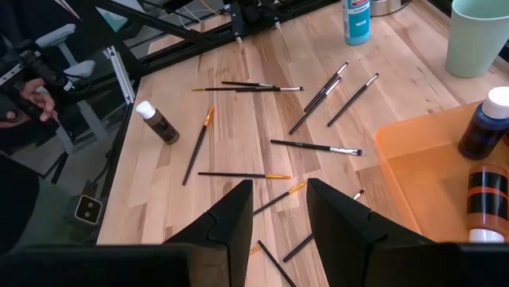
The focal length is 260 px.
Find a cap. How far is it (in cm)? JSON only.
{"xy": [495, 104], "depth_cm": 26.5}
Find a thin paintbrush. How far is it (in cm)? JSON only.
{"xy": [211, 112], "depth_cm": 53.9}
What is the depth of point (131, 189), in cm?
48.9
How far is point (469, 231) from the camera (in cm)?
27.4
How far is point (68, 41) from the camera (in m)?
1.472
